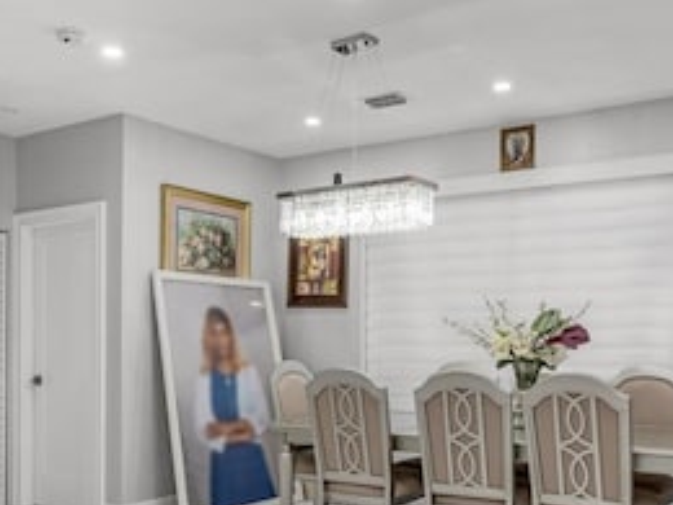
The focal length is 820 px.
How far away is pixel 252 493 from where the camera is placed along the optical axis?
5803mm

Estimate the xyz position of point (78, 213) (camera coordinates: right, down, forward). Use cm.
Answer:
(-173, -25, 570)

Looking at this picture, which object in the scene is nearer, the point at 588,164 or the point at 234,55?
the point at 234,55

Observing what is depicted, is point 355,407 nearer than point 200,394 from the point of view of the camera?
Yes

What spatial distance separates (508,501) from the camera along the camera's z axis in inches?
150

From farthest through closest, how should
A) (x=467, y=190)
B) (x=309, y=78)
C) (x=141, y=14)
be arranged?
1. (x=467, y=190)
2. (x=309, y=78)
3. (x=141, y=14)

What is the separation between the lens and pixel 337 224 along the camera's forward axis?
452 cm

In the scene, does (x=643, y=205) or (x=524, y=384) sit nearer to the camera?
(x=524, y=384)

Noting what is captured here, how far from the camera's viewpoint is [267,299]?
21.1ft

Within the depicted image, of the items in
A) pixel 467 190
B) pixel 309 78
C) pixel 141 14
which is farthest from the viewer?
pixel 467 190

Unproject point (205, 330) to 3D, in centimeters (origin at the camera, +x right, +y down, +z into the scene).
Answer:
(-92, 56, 585)

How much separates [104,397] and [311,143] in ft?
7.89

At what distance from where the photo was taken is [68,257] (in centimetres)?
581

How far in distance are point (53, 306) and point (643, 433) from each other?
4039mm

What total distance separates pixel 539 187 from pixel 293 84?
177 centimetres

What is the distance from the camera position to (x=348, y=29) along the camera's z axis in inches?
161

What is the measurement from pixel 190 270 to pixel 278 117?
1253mm

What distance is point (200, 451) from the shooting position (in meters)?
5.56

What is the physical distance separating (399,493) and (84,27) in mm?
2838

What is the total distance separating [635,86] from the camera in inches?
192

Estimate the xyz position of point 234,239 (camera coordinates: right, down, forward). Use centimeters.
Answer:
(-78, -8, 637)

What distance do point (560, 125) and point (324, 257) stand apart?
2025 mm
